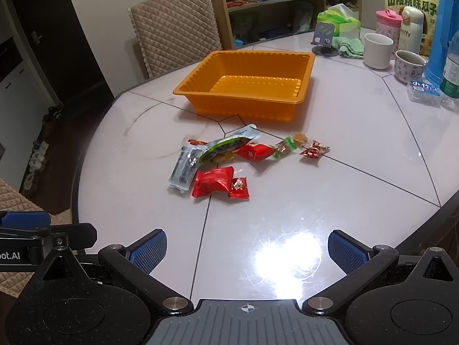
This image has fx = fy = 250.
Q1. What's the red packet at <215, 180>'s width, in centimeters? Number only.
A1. 3.3

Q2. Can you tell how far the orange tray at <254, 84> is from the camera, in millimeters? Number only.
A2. 588

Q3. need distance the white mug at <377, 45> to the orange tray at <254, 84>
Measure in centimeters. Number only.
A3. 34.8

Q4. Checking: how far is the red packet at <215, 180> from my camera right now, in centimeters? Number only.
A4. 37.3

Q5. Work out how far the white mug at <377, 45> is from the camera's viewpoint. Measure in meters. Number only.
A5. 0.520

